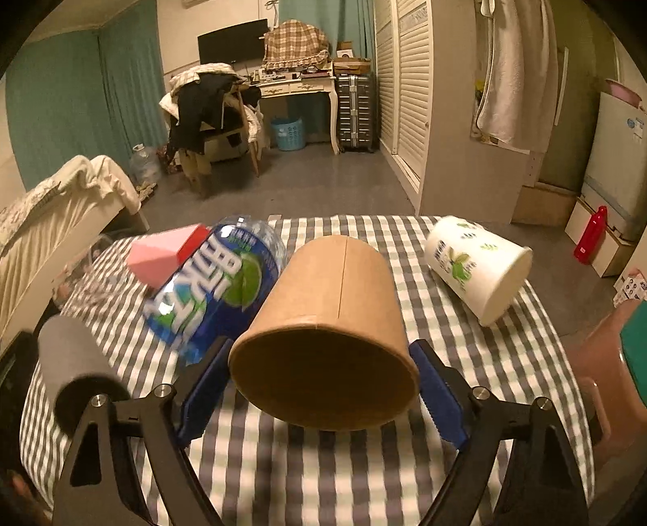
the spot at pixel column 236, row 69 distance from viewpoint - 71.8 inches
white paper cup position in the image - column 477, row 267
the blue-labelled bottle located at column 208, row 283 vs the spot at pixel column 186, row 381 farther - the blue-labelled bottle located at column 208, row 283
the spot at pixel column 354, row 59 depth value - 59.7 inches
